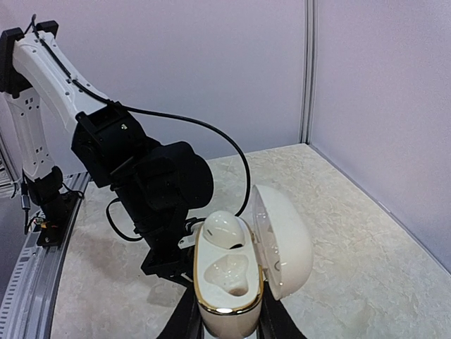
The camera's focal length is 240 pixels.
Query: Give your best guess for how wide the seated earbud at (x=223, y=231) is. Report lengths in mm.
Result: About 15mm across.
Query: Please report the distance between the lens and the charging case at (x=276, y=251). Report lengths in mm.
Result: Estimated at 69mm.
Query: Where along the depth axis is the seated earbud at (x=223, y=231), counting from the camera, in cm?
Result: 8.5cm.
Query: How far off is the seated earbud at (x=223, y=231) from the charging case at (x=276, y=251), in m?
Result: 0.023m or so.
